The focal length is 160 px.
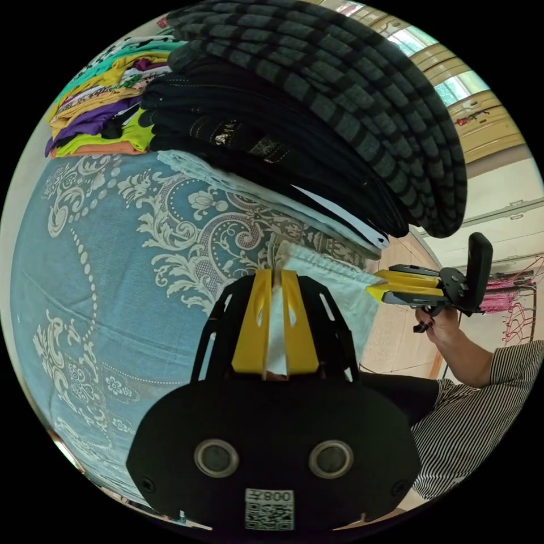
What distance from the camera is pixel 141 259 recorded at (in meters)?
0.266

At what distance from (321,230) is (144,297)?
0.452 meters

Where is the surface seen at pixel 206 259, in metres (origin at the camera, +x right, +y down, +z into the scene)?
(-0.150, -0.034, 0.325)

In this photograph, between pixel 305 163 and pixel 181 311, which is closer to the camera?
pixel 305 163

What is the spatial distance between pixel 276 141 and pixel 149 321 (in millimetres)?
414

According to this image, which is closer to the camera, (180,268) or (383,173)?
(383,173)

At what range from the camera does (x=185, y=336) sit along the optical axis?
312 mm

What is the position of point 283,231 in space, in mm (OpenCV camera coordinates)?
(17, -108, 384)

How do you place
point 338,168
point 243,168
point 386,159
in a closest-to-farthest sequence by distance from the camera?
point 386,159, point 338,168, point 243,168

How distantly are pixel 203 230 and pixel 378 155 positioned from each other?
1.147ft

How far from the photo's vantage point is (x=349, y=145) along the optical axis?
6.44 inches

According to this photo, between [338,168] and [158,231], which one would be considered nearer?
[338,168]

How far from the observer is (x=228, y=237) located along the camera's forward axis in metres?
0.340

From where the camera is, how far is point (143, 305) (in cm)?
27.1

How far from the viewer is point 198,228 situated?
1.027 feet

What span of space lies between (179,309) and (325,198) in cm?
37.8

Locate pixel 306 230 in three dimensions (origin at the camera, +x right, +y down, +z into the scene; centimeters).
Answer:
(7.8, -11.7, 40.0)

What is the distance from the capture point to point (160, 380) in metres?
0.282

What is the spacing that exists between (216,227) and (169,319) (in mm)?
230

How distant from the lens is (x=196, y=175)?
0.290 metres

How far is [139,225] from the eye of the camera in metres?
0.257

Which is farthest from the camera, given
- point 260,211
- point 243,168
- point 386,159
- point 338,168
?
point 260,211

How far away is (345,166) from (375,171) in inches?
1.99
